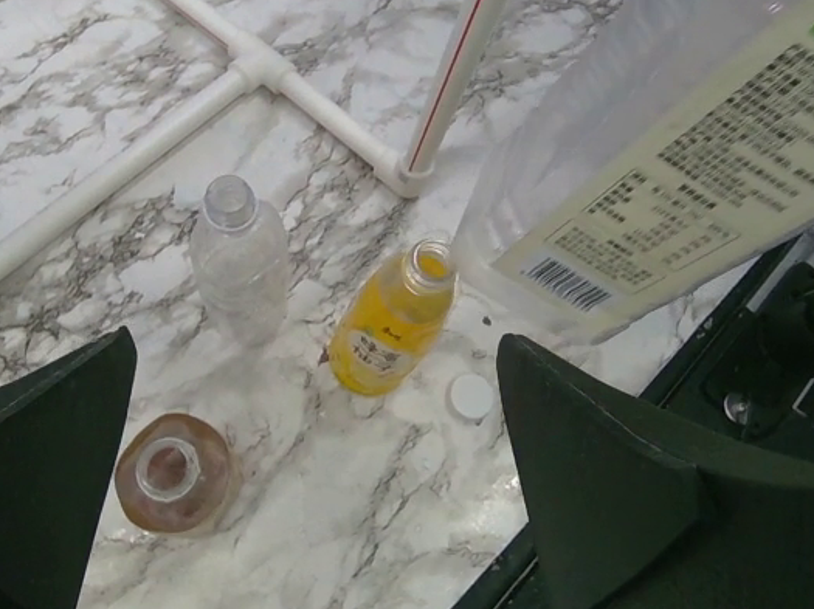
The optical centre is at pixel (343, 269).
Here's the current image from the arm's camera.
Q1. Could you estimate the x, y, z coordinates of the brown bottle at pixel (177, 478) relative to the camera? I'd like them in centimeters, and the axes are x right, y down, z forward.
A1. (-8.5, 10.7, 31.0)

